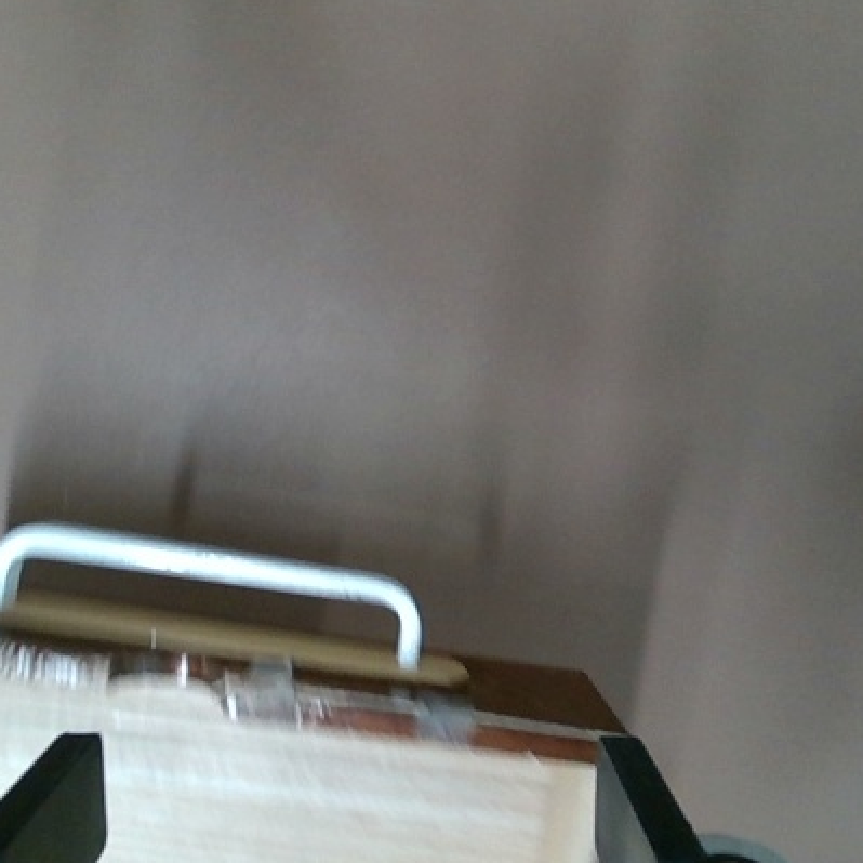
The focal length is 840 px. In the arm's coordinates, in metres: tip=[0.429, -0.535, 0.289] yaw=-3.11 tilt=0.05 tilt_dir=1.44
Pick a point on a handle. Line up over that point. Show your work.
Handle: pixel (68, 543)
Spot straight below the gripper: (390, 478)
Error right in the picture ≈ -0.144 m
Error up in the picture ≈ -0.012 m
Picture right, in the arm's axes = (cos(yaw), sin(yaw)) = (cos(-3.11), sin(-3.11)) = (-1.000, -0.032)
Picture up, in the arm's axes = (-sin(yaw), cos(yaw)) = (0.032, -1.000)
Move = error right · picture right + error up · picture up = -0.144 · (-1.000, -0.032) + (-0.012) · (0.032, -1.000) = (0.144, 0.017) m
Target = tip + move = (0.429, -0.535) + (0.144, 0.017) = (0.573, -0.518) m
Distance to move = √(0.144² + 0.017²) = 0.145 m
Already lined up (within 0.02 m)? 0.145 ≥ 0.02, so no
